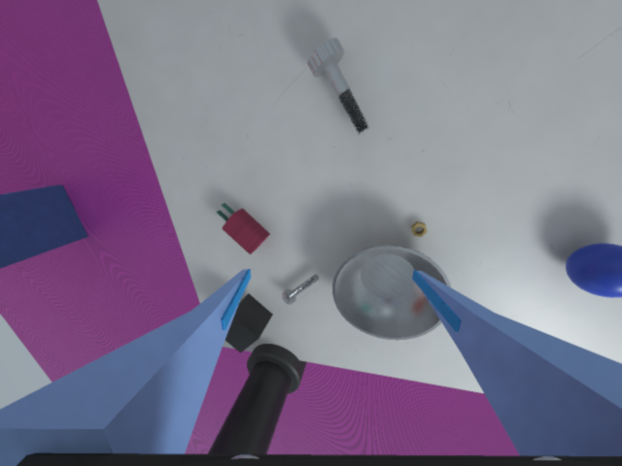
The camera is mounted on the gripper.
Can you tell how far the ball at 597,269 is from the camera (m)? 0.176 meters.
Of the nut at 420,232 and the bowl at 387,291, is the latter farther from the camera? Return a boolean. True
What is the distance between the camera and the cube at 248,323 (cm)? 29.9 centimeters.
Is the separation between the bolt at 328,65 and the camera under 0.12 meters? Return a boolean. False
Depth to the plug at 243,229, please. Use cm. 26.0 centimeters.
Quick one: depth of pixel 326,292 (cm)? 29.5 centimeters.
